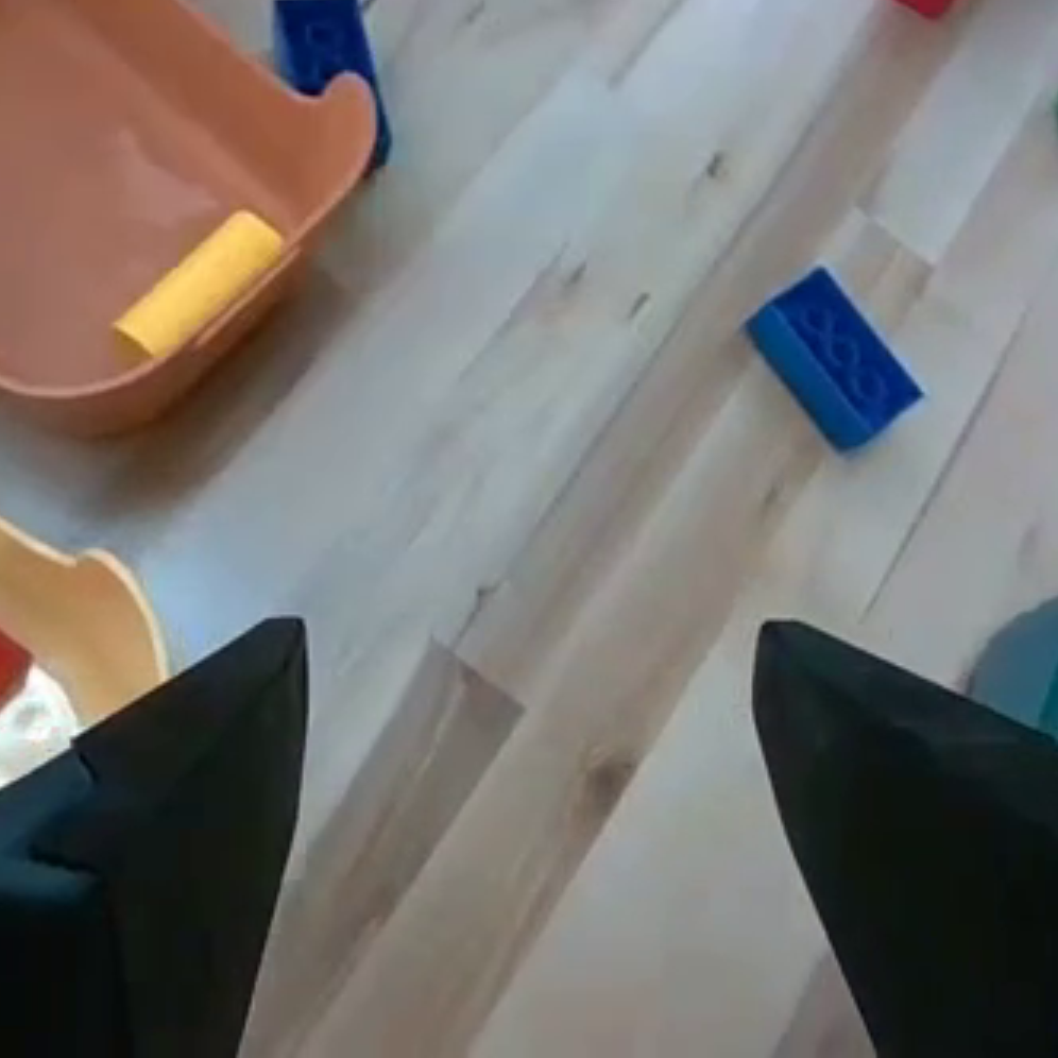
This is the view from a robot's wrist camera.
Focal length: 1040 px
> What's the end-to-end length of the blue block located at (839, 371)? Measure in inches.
It comes to about 2.6 inches.
